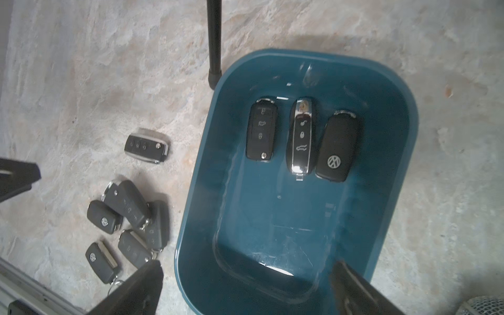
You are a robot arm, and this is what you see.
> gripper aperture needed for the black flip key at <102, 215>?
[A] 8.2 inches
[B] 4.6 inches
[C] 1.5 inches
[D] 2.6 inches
C
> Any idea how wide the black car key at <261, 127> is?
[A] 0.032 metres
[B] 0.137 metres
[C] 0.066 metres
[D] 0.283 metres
A
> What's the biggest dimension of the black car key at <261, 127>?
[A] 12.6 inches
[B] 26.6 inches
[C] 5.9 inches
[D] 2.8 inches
D
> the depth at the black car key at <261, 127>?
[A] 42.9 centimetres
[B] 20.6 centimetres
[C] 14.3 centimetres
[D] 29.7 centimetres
B
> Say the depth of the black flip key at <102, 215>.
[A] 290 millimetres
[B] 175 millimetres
A
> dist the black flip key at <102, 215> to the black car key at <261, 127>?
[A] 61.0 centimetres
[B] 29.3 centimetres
B
